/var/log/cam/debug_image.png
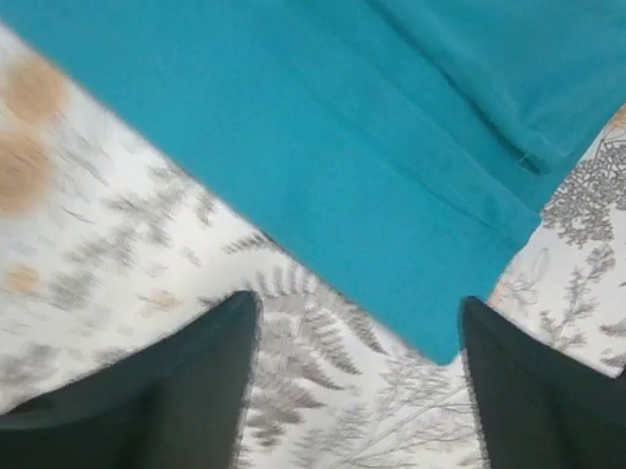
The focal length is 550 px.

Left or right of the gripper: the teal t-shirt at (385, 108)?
Right

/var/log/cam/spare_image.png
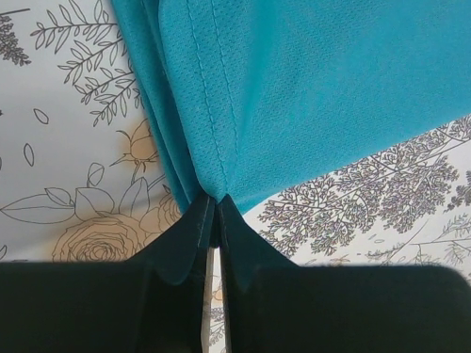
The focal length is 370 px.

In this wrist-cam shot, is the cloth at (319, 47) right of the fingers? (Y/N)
Y

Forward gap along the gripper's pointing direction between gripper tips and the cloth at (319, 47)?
47 millimetres

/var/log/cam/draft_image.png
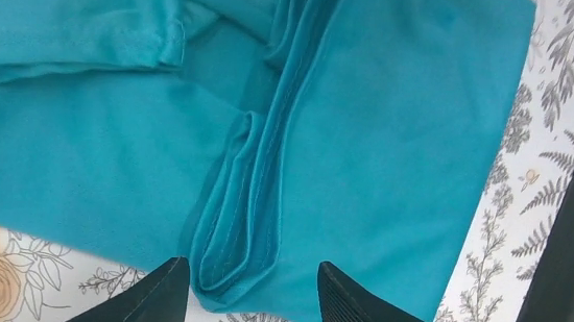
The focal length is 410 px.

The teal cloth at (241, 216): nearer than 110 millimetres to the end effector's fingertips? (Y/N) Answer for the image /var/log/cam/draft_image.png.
Y

